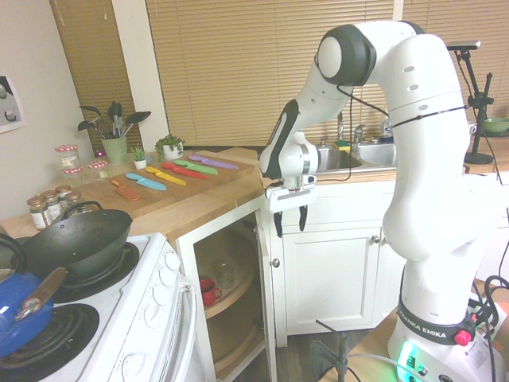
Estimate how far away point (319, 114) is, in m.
0.740
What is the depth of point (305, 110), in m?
0.743
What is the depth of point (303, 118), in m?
0.754
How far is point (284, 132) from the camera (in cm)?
79.2
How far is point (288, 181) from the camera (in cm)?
100.4
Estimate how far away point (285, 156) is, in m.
0.876
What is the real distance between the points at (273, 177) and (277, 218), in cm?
20.6
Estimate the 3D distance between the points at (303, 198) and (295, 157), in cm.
22.5
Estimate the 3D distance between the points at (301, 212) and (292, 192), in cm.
9.5
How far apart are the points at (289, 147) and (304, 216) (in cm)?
30.3
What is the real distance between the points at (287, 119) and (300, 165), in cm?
16.4
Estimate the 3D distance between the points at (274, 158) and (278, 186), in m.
0.182
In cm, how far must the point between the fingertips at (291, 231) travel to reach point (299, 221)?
4.7
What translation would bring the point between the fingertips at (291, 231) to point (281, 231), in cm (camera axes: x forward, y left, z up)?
-3.5, 3.9, 0.2
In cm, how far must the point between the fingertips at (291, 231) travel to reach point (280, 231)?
5.2
